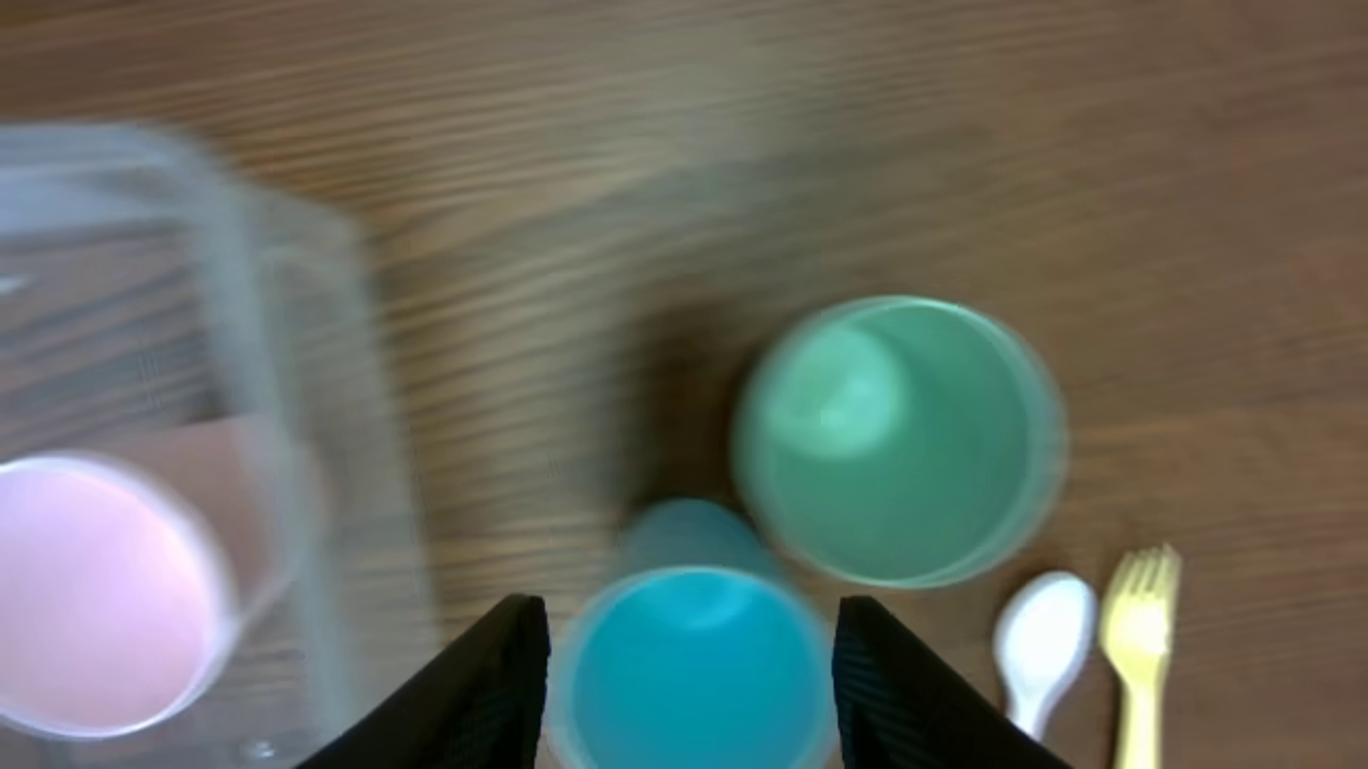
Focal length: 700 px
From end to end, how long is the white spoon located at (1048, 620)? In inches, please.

2.2

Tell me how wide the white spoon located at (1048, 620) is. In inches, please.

1.4

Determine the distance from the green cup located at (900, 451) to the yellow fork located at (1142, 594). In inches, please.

4.6

